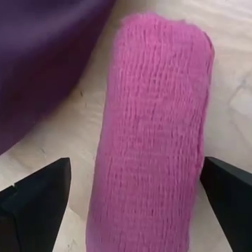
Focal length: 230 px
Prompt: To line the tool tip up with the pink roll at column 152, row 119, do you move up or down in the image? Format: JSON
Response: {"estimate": "up"}

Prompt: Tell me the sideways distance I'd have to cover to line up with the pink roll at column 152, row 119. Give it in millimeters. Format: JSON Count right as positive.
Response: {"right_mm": 4}

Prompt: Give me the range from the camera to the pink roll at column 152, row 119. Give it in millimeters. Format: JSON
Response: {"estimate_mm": 85}

